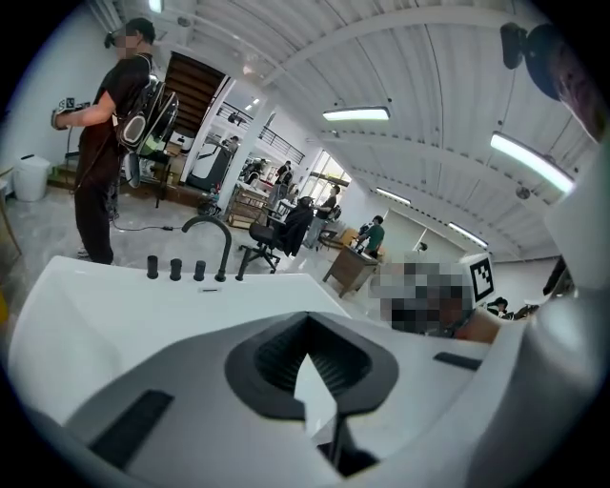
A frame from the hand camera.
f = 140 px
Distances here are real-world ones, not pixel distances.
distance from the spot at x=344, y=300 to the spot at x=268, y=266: 4.4 feet.
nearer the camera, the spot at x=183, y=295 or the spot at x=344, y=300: The spot at x=183, y=295.
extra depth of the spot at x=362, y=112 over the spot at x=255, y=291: 2.5 feet.
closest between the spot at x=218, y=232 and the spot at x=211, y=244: The spot at x=211, y=244.
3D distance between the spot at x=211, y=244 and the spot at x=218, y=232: 1.5 feet.
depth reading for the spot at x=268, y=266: 6.4 feet.
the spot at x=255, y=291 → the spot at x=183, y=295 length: 1.2 feet.
